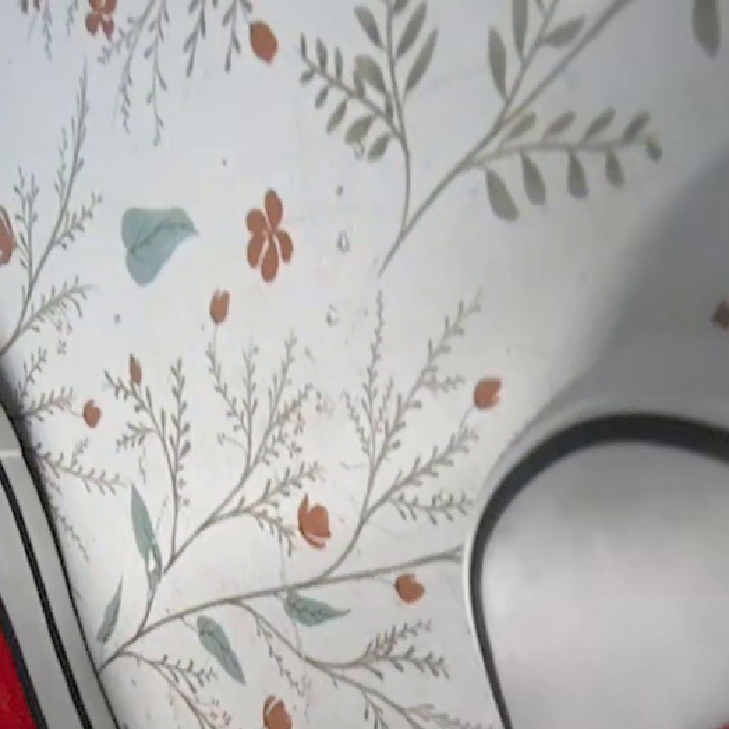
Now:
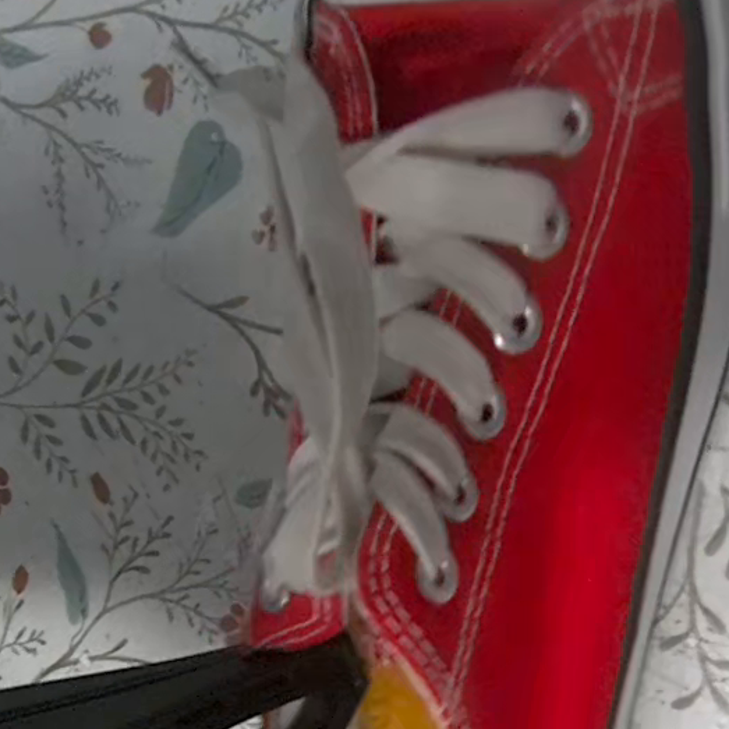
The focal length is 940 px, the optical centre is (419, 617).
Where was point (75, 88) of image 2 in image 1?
[389, 646]
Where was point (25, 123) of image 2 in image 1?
[336, 684]
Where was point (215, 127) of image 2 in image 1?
hidden
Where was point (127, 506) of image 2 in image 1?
out of view
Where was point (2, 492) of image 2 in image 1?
out of view
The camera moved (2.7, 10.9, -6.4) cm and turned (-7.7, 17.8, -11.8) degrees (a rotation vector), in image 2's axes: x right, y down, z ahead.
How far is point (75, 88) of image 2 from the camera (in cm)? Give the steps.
In image 1: (389, 646)
Lens distortion: small, but non-square pixels can throw off triangulation
Estimated depth ≈ 26.3 cm
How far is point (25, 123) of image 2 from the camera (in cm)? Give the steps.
In image 1: (336, 684)
Lens distortion: small, but non-square pixels can throw off triangulation
Estimated depth ≈ 27.4 cm
